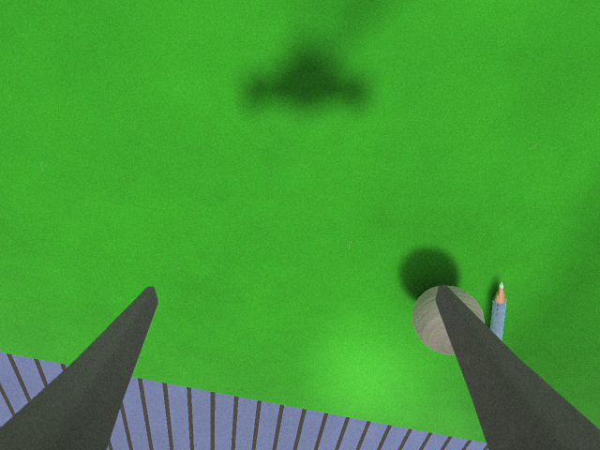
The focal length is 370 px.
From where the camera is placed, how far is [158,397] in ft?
1.152

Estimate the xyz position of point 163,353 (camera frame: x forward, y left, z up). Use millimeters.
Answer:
(316, 116, -109)

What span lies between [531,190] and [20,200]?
0.321 metres

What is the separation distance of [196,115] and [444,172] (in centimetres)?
14.8

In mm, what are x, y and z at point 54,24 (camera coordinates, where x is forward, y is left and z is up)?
(184, 121, 99)

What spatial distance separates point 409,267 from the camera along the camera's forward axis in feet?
0.859

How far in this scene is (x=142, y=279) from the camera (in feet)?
0.892

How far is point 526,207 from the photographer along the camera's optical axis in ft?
0.769

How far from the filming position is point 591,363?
0.313 m

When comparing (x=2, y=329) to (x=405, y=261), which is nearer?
(x=405, y=261)

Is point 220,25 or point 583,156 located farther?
point 583,156

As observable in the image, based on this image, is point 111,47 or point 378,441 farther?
point 378,441

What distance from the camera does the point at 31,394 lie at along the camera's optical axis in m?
0.352

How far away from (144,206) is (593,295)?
1.061 ft

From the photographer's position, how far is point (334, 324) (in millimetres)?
294

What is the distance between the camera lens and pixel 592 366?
0.315 m

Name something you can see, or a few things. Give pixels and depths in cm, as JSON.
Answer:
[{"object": "ball", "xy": [432, 321], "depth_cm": 23.9}]

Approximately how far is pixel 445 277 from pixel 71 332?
297 mm
